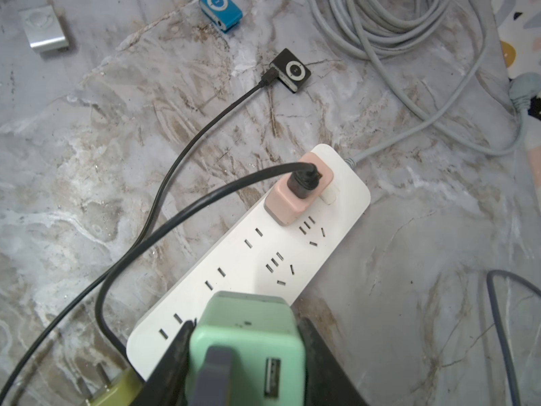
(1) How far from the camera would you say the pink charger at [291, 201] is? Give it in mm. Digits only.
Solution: 152
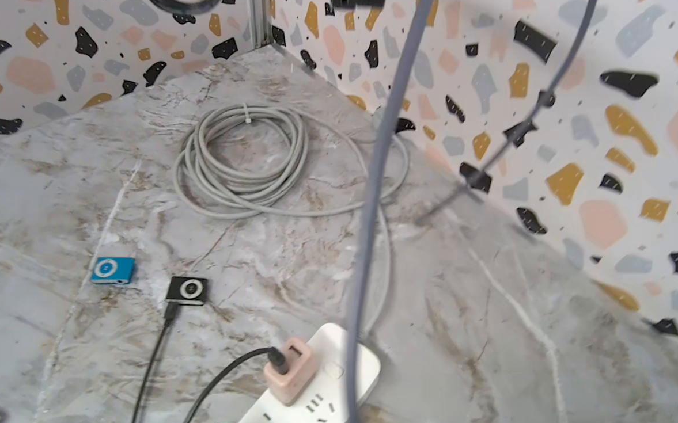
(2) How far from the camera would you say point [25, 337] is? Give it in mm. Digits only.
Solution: 384
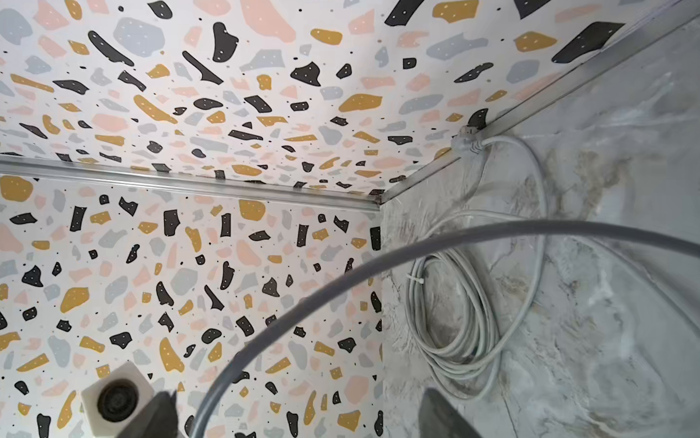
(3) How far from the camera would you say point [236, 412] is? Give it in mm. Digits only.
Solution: 690
